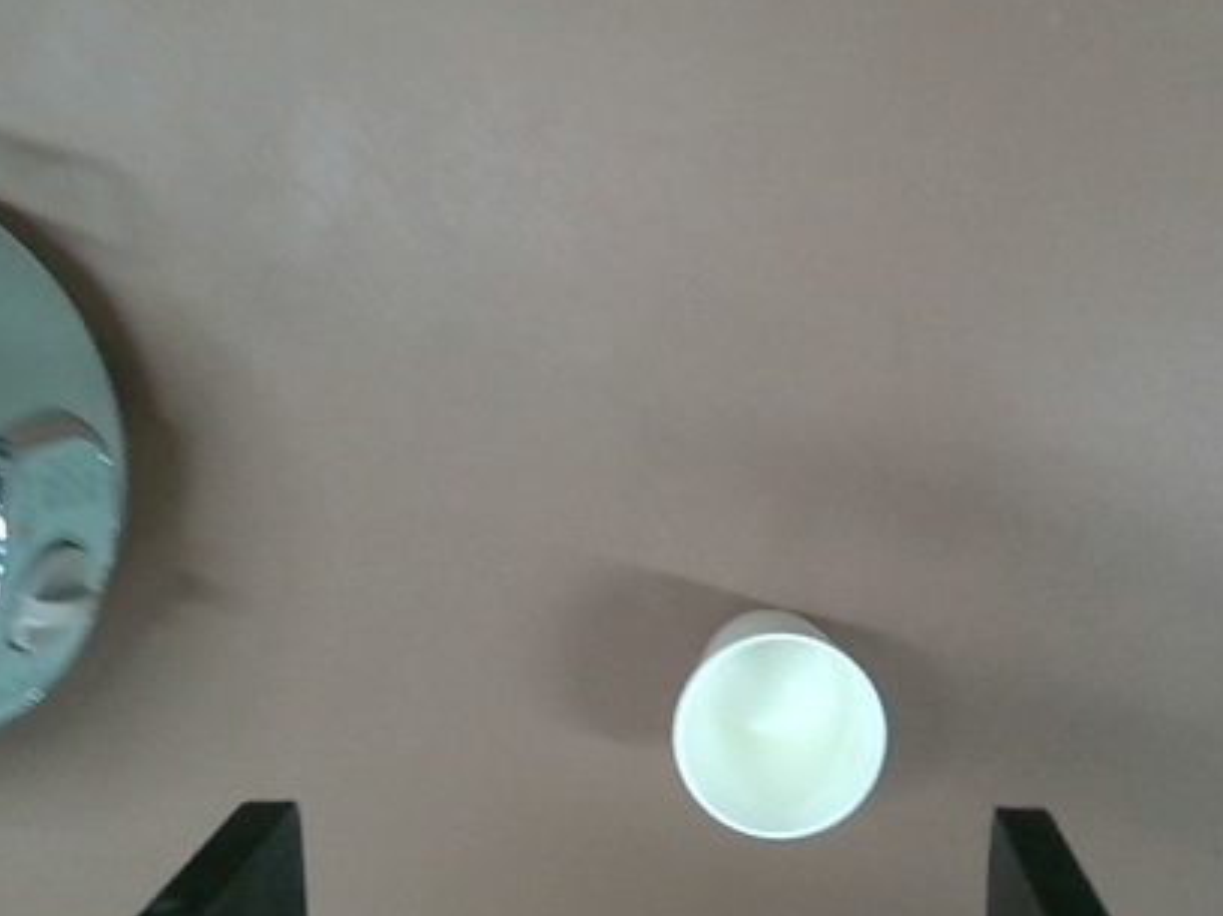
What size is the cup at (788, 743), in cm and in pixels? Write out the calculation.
Real size ≈ 7.7 cm
Endpoints: (701, 664), (857, 806)
Apparent size = √((857 − 701)² + (806 − 664)²) = 211 px
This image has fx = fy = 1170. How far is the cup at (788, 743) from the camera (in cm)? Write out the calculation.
Distance = focal length × real size ÷ apparent size = 1170 × 7.7 ÷ 211 = 42.7 cm
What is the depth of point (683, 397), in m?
0.497
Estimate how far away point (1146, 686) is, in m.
0.512
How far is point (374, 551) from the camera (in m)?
0.500
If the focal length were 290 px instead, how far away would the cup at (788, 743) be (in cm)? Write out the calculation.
Distance = focal length × real size ÷ apparent size = 290 × 7.7 ÷ 211 = 10.6 cm
